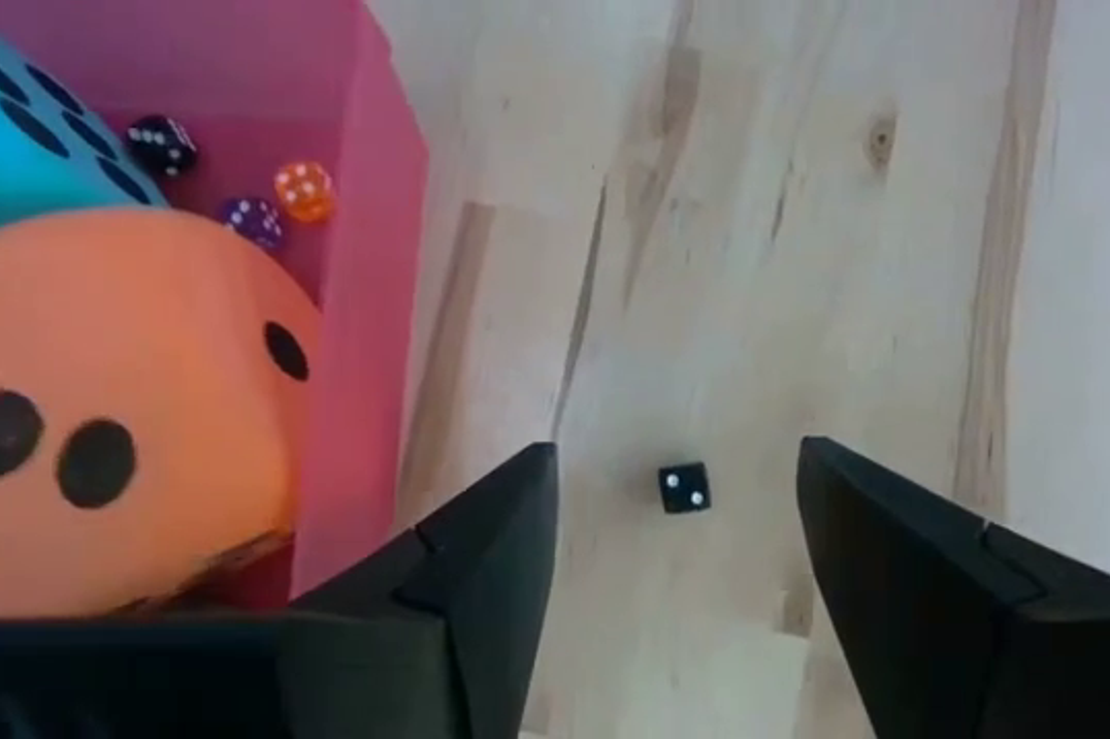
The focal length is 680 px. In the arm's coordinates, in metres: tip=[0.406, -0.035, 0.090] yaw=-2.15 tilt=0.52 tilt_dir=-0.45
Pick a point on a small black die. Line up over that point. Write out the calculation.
Small black die: at (166, 151)
Going straight down, the gripper lands at: (685, 476)
Gap right in the image: about -0.163 m
Gap up in the image: about 0.101 m
Image right, in the arm's axes = (cos(yaw), sin(yaw)) = (cos(-2.15), sin(-2.15)) = (-0.547, -0.837)
Image up, in the arm's axes = (-sin(yaw), cos(yaw)) = (0.837, -0.547)
Move = gap right * image right + gap up * image up = -0.163 * (-0.547, -0.837) + 0.101 * (0.837, -0.547) = (0.174, 0.081) m
Target = tip + move = (0.406, -0.035) + (0.174, 0.081) = (0.580, 0.046) m
Length of the move = sqrt(0.174^2 + 0.081^2) = 0.192 m
Lined up before the move (within 0.02 m)? 0.192 >= 0.02, so no
